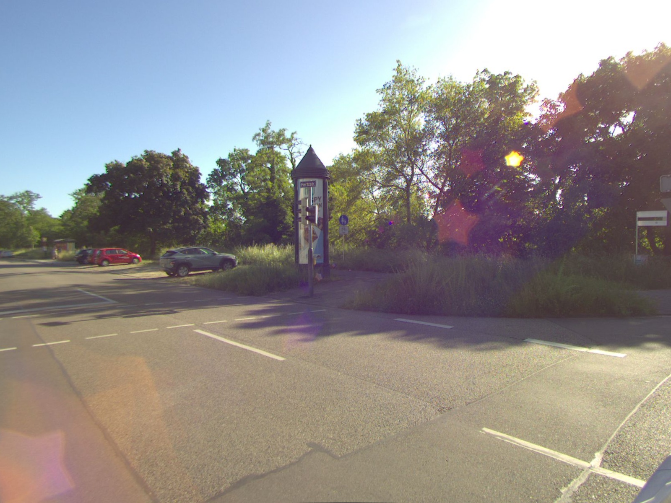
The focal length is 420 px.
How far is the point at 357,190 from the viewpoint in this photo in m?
23.9

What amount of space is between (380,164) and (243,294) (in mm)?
13785

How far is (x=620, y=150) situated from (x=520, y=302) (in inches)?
658

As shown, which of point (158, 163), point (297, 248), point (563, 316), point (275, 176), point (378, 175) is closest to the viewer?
point (563, 316)

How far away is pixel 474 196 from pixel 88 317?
20.5 meters

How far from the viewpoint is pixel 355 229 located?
28030 millimetres

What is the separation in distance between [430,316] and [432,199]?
1753 centimetres

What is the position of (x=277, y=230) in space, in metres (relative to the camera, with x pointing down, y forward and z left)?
(-1.83, 37.82, 5.17)

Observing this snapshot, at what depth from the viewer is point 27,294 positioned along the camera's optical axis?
14.7 metres

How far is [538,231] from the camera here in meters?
20.6

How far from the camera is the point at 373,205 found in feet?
90.9

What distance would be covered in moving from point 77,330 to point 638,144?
24585 mm

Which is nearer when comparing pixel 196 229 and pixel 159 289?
pixel 159 289

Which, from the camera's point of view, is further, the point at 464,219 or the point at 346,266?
the point at 464,219

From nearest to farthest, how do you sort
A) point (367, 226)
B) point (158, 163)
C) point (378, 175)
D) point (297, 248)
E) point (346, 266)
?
point (297, 248) → point (346, 266) → point (378, 175) → point (367, 226) → point (158, 163)

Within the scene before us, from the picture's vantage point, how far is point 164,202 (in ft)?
145

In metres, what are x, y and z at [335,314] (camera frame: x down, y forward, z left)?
(1.40, 9.66, 0.00)

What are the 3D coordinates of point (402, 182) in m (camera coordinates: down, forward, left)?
(-3.79, 23.68, -3.86)

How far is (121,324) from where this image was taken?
841 centimetres

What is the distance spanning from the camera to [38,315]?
9787mm

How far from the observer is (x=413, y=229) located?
25.5 m

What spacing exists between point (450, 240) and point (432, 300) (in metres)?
14.9
